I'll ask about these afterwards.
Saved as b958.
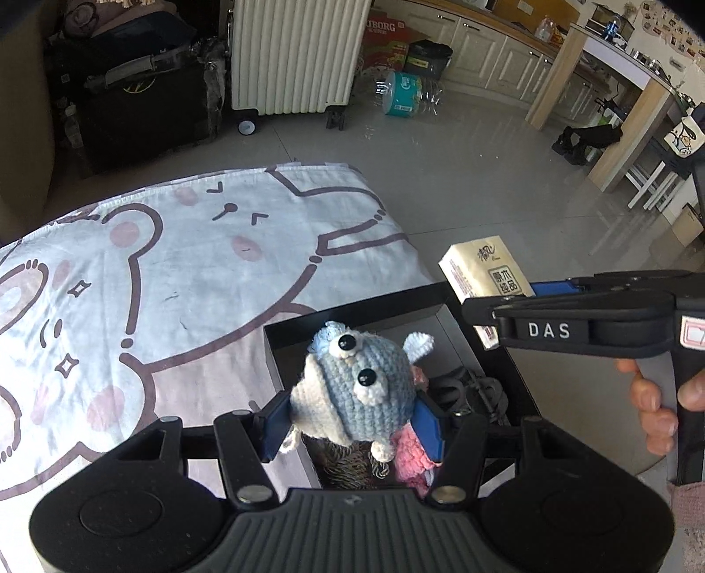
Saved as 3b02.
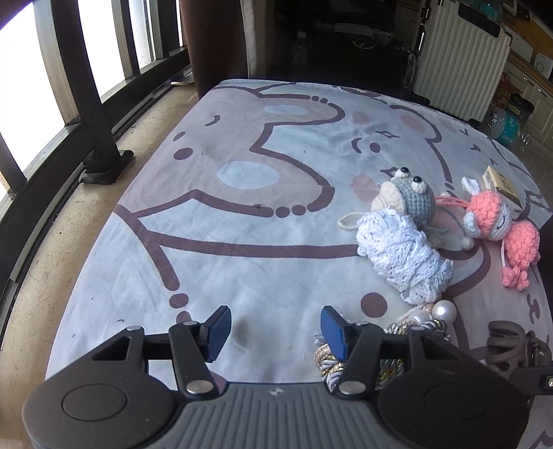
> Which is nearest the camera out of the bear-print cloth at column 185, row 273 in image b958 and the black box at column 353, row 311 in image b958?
the black box
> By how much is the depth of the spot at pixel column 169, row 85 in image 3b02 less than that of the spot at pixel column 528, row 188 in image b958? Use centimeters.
41 cm
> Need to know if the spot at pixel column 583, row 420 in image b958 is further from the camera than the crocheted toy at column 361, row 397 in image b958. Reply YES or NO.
YES
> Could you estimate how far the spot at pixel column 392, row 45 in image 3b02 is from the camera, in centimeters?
61 cm
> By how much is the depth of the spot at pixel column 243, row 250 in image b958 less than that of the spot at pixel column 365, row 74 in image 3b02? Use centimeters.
30 cm
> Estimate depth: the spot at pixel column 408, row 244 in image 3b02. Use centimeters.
16 cm
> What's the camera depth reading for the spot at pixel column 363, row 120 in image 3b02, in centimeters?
34 cm
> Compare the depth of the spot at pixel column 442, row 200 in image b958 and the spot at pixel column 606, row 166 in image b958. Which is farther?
the spot at pixel column 606, row 166 in image b958
